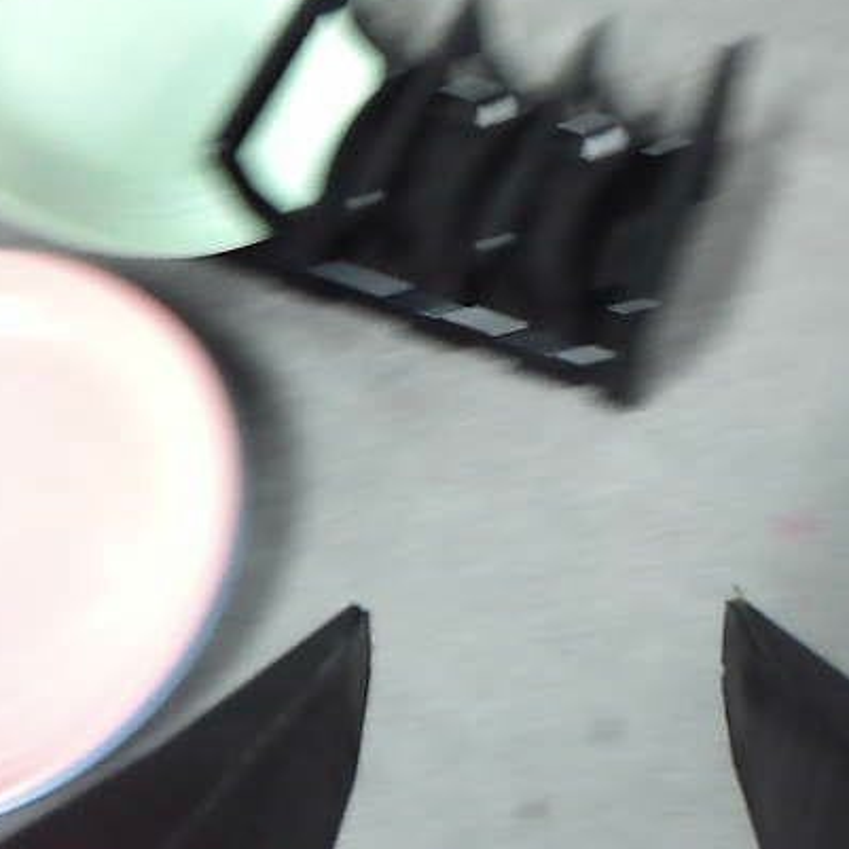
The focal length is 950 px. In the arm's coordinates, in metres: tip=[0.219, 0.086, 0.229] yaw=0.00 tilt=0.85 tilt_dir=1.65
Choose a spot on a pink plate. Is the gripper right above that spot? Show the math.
Pink plate: at (45, 445)
Spot straight below the gripper: (595, 795)
Offset right in the picture ≈ -0.203 m
Offset up in the picture ≈ 0.120 m
Picture right, in the arm's axes = (cos(yaw), sin(yaw)) = (cos(0.00), sin(0.00)) = (1.000, 0.000)
Picture up, in the arm's axes = (-sin(yaw), cos(yaw)) = (0.000, 1.000)
Move = offset right · picture right + offset up · picture up = -0.203 · (1.000, 0.000) + 0.120 · (0.000, 1.000) = (-0.203, 0.120) m
Goal = tip + move = (0.219, 0.086) + (-0.203, 0.120) = (0.016, 0.206) m
Distance to move = √((-0.203)² + 0.120²) = 0.236 m
Lined up (within 0.02 m)? 0.236 ≥ 0.02, so no
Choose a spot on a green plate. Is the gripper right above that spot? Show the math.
Green plate: at (58, 49)
Spot straight below the gripper: (595, 795)
Offset right in the picture ≈ -0.184 m
Offset up in the picture ≈ 0.237 m
Picture right, in the arm's axes = (cos(yaw), sin(yaw)) = (cos(0.00), sin(0.00)) = (1.000, 0.000)
Picture up, in the arm's axes = (-sin(yaw), cos(yaw)) = (0.000, 1.000)
Move = offset right · picture right + offset up · picture up = -0.184 · (1.000, 0.000) + 0.237 · (0.000, 1.000) = (-0.184, 0.237) m
Goal = tip + move = (0.219, 0.086) + (-0.184, 0.237) = (0.035, 0.323) m
Distance to move = √((-0.184)² + 0.237²) = 0.300 m
Lined up (within 0.02 m)? 0.300 ≥ 0.02, so no
